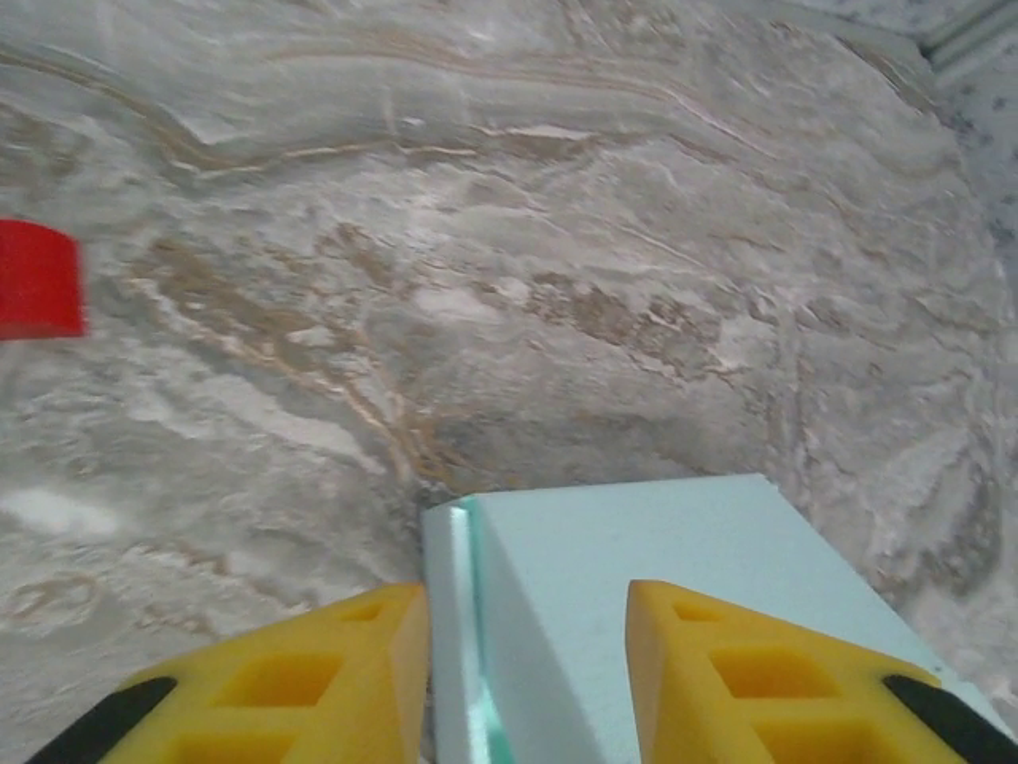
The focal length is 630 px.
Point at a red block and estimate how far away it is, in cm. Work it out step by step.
Location: (40, 274)
Edges: (42, 226), (42, 338)
Apparent span = 338 − 226 = 112 px
True span ≈ 3.4 cm
Distance from the camera = focal length × true span / apparent span = 630 × 3.4 / 112 = 19.1 cm
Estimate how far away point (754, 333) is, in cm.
35.9
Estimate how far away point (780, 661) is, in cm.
7.0
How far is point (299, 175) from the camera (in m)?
0.251
